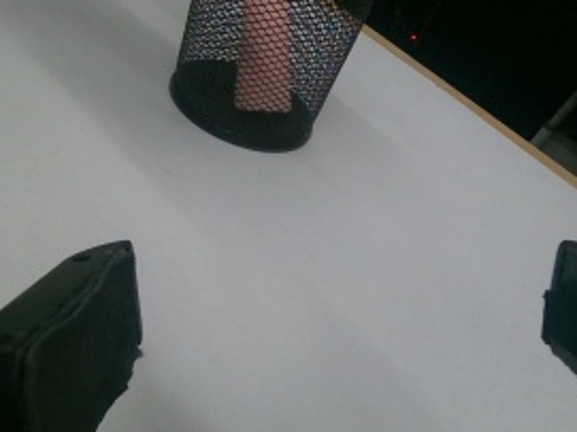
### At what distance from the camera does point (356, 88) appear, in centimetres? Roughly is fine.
36 cm.

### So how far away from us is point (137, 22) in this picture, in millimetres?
297 mm.

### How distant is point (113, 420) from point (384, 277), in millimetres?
125 mm.

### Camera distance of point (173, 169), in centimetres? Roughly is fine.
21 cm.

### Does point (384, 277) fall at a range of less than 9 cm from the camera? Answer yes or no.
No.

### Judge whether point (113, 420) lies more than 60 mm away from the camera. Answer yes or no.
Yes.

